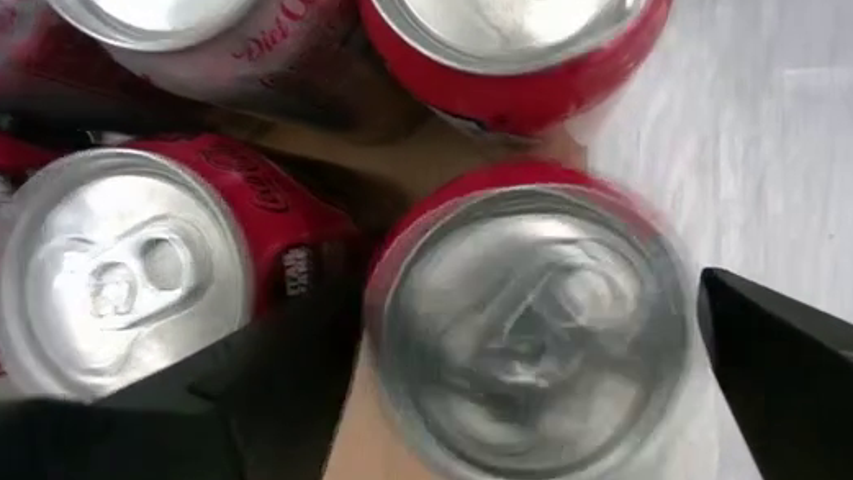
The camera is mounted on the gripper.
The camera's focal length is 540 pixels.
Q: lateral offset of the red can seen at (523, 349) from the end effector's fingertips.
3 mm to the left
